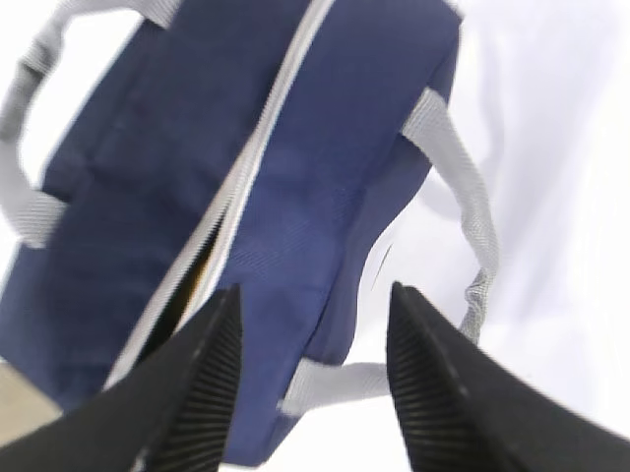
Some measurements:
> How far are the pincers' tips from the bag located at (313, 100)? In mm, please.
about 94 millimetres
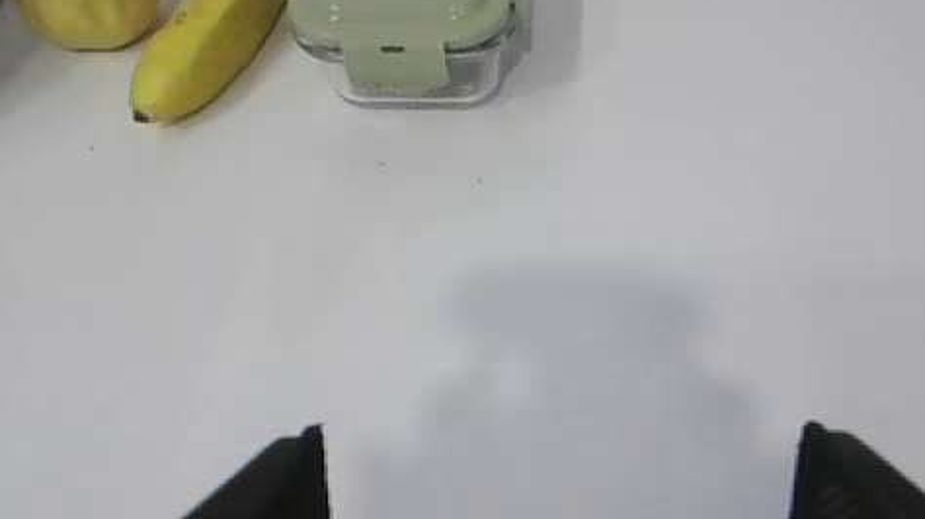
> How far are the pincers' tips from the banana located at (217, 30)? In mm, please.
about 414 millimetres
